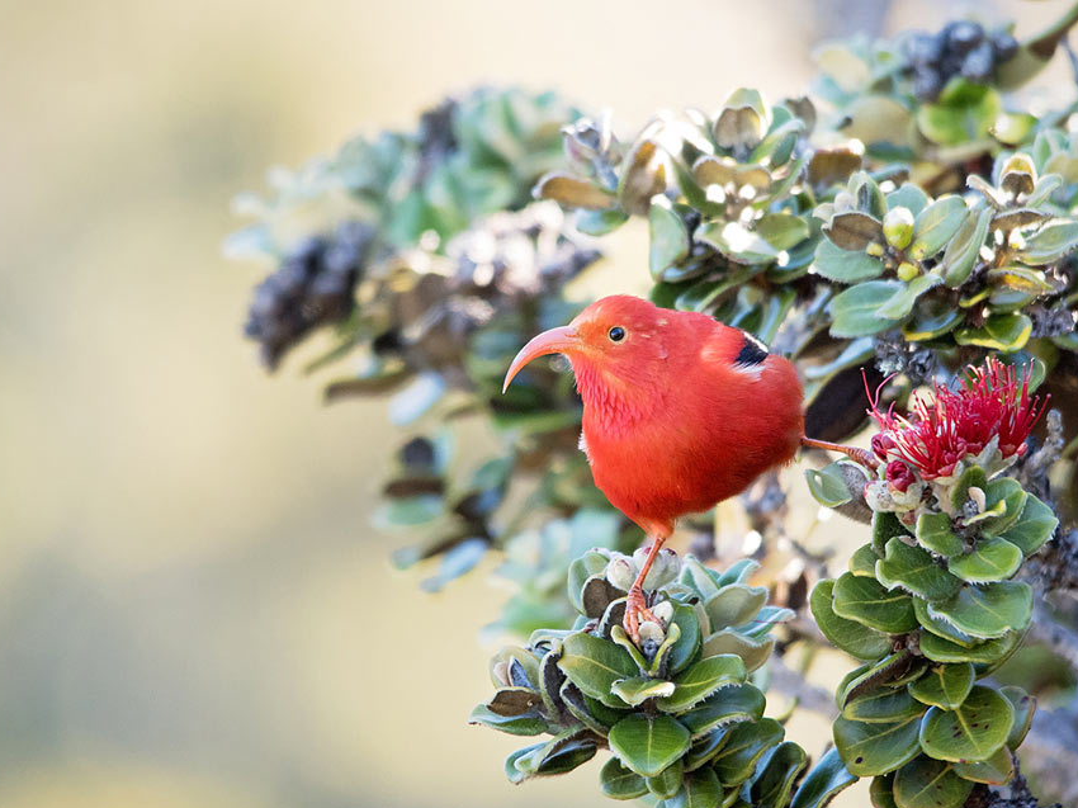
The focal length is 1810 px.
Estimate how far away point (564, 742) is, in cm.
54.7
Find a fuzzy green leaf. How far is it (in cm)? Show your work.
Pixel: (968, 727)
Opposite edges: (922, 746), (1011, 708)
Span in the image = sqrt((1011 - 922)^2 + (746 - 708)^2) = 97 px
True span: about 2.8 cm
Distance from the camera = focal length * true span / span in the image = 1810 * 2.8 / 97 = 52.2 cm
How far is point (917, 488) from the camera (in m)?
0.517
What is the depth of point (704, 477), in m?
0.572
